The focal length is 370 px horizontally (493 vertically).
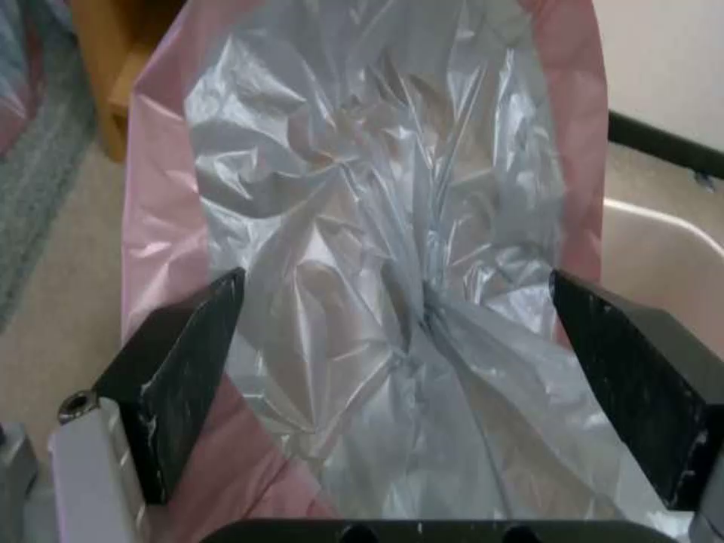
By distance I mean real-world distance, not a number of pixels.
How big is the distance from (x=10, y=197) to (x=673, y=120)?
4.087 feet

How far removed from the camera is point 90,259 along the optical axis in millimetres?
405

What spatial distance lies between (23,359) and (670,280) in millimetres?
547

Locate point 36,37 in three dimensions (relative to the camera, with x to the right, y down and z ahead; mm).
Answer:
(-445, -239, 497)

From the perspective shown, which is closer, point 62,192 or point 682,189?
point 62,192

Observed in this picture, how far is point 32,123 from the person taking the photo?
1.484ft

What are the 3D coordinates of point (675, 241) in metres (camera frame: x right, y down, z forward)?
(0.205, -0.015, 0.240)

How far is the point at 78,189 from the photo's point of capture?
1.423ft

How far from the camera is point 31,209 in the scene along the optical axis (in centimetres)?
40.9

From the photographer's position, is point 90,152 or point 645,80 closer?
point 90,152

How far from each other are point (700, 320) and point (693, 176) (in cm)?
98.2

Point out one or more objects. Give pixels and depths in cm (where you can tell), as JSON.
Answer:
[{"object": "garbage bag", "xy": [378, 249]}, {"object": "trash can", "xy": [664, 257], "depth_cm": 24.6}]

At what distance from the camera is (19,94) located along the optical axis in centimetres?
44.5

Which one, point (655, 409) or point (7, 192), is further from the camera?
point (7, 192)

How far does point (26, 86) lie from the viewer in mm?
454

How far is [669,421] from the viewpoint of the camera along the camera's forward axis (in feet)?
0.25

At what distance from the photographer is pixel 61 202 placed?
422 millimetres

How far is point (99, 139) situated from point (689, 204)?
3.974 feet
